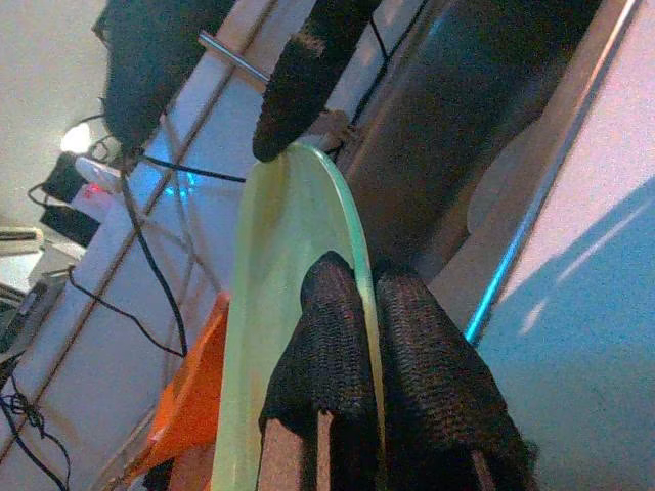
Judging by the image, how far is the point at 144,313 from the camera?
1.835 ft

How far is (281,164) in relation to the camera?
0.602 feet

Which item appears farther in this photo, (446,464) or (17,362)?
(17,362)

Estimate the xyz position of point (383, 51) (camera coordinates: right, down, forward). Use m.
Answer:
(0.078, -0.301, 0.634)

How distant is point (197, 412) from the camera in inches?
14.98

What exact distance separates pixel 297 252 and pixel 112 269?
0.46 m

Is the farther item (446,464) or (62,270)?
(62,270)

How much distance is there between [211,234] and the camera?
1.907ft

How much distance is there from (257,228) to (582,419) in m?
0.17

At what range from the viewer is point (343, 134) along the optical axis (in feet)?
1.86

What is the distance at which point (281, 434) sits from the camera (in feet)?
0.20

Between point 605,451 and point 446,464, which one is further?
point 605,451

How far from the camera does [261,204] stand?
218 millimetres

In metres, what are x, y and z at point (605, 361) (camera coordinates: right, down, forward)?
(0.076, 0.032, 0.115)

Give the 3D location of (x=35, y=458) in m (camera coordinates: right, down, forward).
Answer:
(-0.393, 0.280, 0.545)

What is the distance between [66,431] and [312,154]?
602 millimetres

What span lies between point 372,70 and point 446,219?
0.871ft

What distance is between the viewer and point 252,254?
23.5 cm

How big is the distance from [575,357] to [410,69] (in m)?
0.51

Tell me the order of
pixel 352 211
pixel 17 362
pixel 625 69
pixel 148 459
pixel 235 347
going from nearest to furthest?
pixel 352 211
pixel 625 69
pixel 235 347
pixel 148 459
pixel 17 362

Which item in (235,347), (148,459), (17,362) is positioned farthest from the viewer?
(17,362)

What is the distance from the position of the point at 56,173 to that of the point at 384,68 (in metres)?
0.50

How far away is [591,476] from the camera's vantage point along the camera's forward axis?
0.10m
